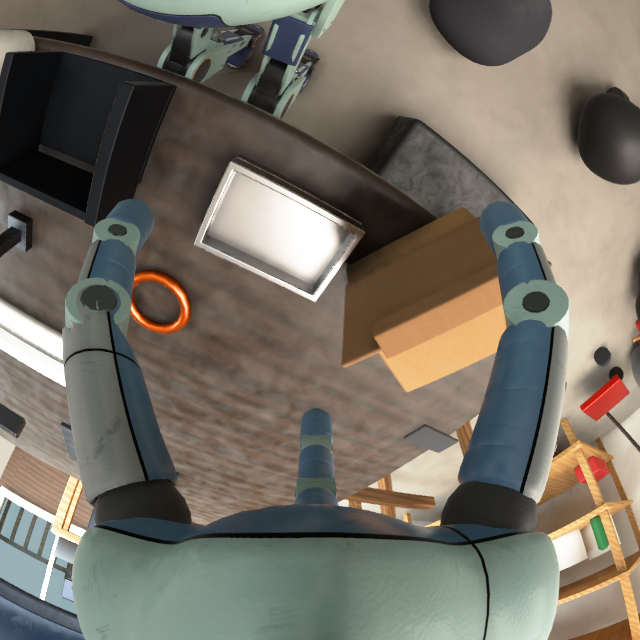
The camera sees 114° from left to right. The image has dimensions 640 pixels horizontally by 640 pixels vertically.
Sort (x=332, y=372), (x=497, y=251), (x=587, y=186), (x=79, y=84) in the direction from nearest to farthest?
(x=497, y=251) → (x=79, y=84) → (x=332, y=372) → (x=587, y=186)

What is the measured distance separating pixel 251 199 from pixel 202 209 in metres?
0.07

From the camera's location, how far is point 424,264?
0.27 metres

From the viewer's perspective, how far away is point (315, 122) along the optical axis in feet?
2.91

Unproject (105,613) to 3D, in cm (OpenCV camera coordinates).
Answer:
(-2.8, 3.9, 2.3)

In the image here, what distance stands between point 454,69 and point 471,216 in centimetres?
86.3

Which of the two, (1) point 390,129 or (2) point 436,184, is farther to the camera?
(1) point 390,129

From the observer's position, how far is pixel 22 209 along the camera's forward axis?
12.01 inches

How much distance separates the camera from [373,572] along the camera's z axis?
2.2cm

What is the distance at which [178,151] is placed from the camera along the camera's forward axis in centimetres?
29.0

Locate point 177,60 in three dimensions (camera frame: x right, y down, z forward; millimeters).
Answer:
(-279, -509, 445)

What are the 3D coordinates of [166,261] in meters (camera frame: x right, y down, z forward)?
(-0.195, -0.074, 0.373)

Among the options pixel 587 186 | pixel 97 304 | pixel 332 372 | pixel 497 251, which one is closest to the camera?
pixel 97 304

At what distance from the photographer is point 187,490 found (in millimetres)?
840

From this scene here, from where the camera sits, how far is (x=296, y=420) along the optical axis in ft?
1.90

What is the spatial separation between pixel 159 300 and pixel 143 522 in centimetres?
42.5

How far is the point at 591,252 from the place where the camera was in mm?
1129

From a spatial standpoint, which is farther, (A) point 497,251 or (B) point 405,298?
(B) point 405,298

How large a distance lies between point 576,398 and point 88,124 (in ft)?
9.30

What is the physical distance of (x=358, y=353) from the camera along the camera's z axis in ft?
0.72

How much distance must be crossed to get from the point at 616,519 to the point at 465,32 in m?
4.00

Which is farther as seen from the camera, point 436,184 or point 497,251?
point 436,184

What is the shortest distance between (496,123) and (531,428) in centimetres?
120.1
